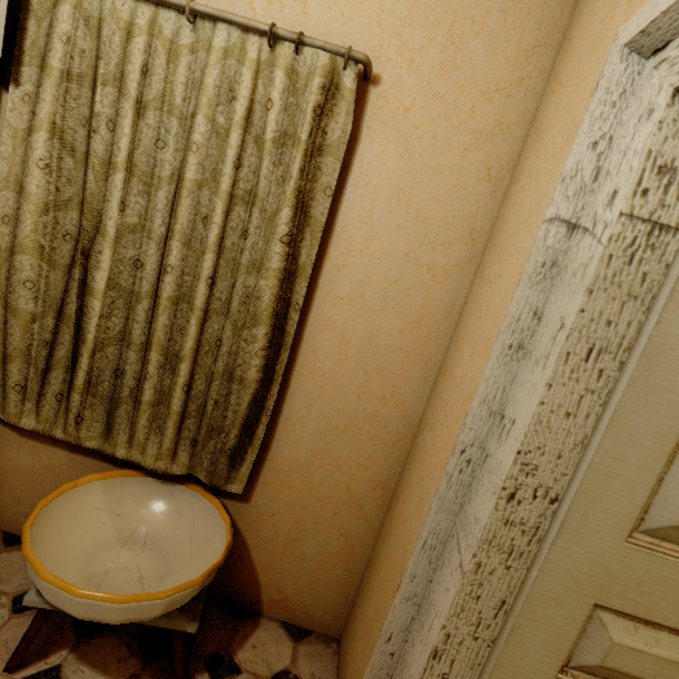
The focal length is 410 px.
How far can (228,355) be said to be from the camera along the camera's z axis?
5.21 ft

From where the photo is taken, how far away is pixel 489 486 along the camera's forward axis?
3.12ft

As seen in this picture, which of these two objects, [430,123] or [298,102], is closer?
[298,102]

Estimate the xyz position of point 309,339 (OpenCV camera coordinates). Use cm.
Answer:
(-13, 0, 171)

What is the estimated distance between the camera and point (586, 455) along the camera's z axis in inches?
34.0

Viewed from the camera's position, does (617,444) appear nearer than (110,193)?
Yes

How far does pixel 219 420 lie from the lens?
1626mm

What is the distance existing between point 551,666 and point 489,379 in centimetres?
65

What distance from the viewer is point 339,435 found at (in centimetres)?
177

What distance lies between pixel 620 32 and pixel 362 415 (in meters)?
1.37

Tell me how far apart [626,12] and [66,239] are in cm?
192

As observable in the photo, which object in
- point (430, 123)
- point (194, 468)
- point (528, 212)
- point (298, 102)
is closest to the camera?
point (528, 212)

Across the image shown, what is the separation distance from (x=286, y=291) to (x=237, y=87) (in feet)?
2.39

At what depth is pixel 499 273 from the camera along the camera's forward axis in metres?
1.37

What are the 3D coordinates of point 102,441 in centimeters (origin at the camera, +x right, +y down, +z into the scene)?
(-102, 44, 173)

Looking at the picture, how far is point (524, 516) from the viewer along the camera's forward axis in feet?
2.97

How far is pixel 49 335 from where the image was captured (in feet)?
5.42

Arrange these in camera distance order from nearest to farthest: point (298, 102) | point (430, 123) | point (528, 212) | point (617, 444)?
point (617, 444) → point (528, 212) → point (298, 102) → point (430, 123)

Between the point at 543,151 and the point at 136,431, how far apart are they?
1809mm

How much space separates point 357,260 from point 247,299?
46 cm

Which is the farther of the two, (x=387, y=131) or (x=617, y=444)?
(x=387, y=131)

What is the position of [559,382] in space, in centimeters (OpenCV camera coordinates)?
(45, 9, 86)

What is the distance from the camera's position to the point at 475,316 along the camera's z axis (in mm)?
1480
